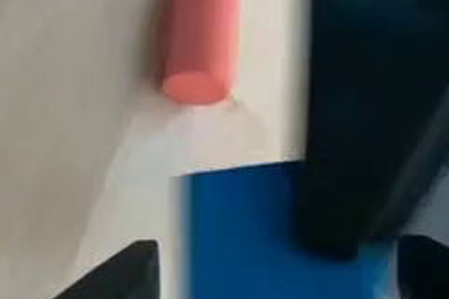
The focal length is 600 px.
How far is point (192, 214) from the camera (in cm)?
10.0
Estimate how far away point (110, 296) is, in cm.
7.9
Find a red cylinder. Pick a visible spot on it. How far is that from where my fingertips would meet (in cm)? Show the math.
Where the fingertips would meet: at (273, 259), depth: about 10.9 cm
Red cylinder: at (203, 6), depth: about 26.6 cm
Ahead = object depth - fingertip depth = 26.6 - 10.9 = 15.7 cm
Right of the fingertips: about -1.6 cm
Down from the fingertips: about -8.5 cm
Total distance = sqrt(ahead^2 + right^2 + down^2) = sqrt(15.7^2 + (-1.6)^2 + (-8.5)^2) = 17.9 cm
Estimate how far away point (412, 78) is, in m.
0.091
